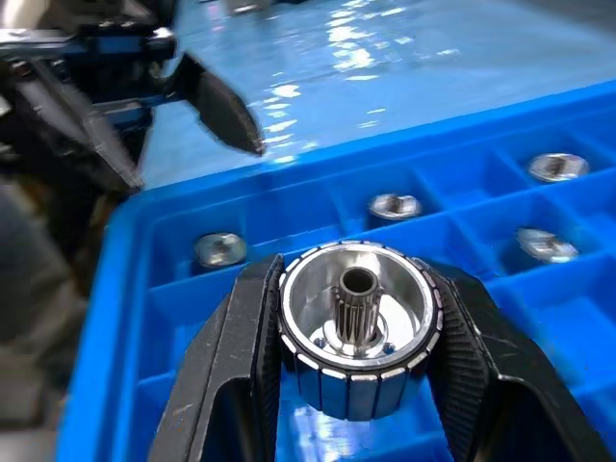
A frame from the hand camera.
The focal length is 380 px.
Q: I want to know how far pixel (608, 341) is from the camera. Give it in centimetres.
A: 16.7 cm.
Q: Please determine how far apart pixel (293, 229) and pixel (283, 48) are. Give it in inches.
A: 15.7 in.
